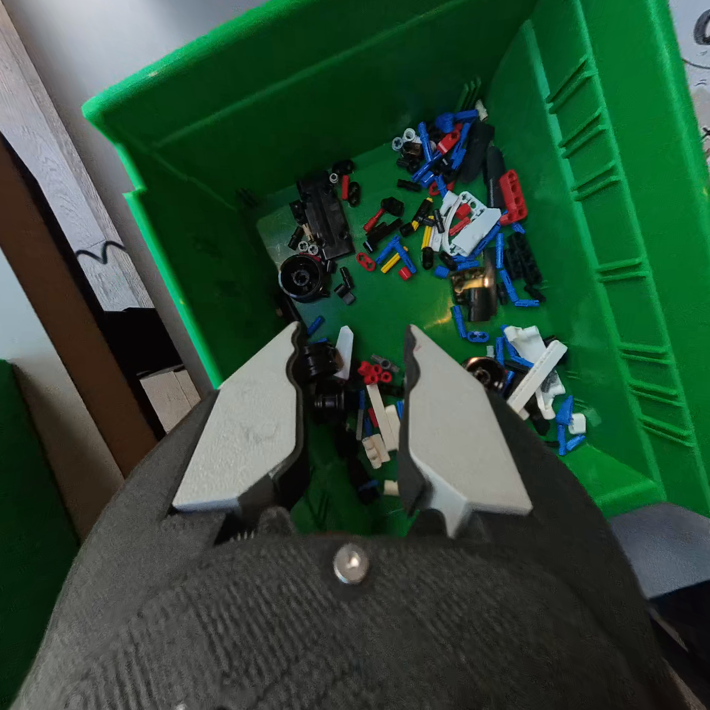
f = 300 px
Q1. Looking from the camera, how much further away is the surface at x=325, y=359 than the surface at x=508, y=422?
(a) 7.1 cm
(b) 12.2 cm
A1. b

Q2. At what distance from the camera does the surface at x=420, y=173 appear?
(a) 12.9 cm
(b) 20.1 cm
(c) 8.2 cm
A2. b

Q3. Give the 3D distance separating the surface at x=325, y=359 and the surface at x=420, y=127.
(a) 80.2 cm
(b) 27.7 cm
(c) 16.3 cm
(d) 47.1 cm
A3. c

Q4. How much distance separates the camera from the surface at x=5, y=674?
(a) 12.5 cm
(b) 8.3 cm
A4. a

